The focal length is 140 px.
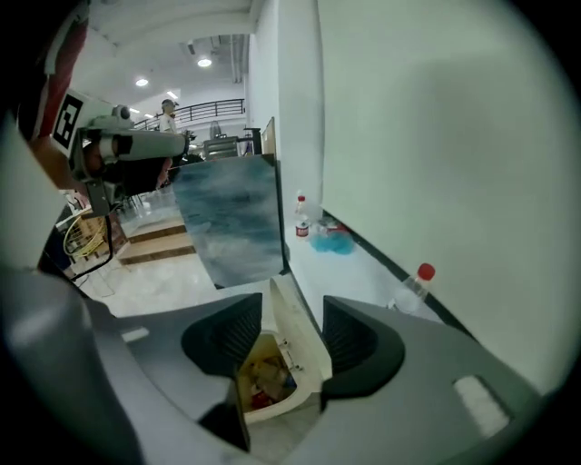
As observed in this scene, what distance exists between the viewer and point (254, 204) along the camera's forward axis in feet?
2.216

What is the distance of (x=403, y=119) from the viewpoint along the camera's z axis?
23.2 cm

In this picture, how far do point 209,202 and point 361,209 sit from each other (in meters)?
0.673

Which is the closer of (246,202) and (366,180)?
(366,180)

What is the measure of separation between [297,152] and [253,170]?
22.6 centimetres

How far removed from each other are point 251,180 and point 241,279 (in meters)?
0.654

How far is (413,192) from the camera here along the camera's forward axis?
275mm

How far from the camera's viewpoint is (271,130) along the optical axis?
2.133 ft

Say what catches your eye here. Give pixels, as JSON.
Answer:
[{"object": "trash bin", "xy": [277, 413]}]

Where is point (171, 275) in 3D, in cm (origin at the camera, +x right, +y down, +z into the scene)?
(-102.6, 39.3, 87.8)

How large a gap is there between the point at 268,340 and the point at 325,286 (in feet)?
0.824

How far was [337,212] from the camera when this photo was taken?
642 mm

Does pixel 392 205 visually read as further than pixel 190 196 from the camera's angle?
No

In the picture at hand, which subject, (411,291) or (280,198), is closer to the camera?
(411,291)

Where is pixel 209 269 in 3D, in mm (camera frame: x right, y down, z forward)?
(-528, 254, 751)

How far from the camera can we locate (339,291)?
425 mm

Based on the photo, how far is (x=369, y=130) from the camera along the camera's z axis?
0.348 meters

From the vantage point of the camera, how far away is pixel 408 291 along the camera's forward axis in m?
0.228
